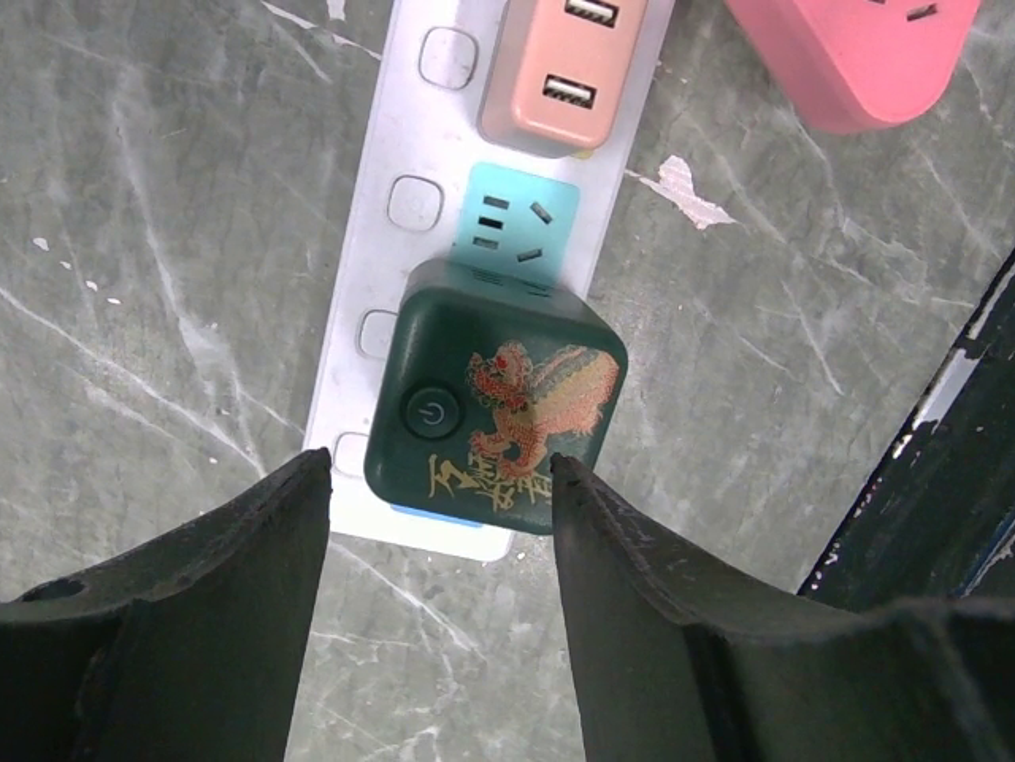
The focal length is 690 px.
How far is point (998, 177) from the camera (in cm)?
24.3
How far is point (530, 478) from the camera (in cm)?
17.0
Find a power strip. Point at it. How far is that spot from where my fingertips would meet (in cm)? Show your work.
Where the fingertips would meet: at (439, 465), depth ≈ 14.9 cm
Power strip: at (476, 202), depth ≈ 20.7 cm
Forward = object depth − fingertip depth = 20.7 − 14.9 = 5.8 cm
Right of the fingertips ≈ 0.9 cm
Down from the fingertips ≈ -7.3 cm
Total distance = √(forward² + right² + down²) = √(5.8² + 0.9² + (-7.3)²) = 9.4 cm
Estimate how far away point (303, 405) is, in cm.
25.5
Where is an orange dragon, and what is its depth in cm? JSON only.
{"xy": [546, 397], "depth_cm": 16.5}
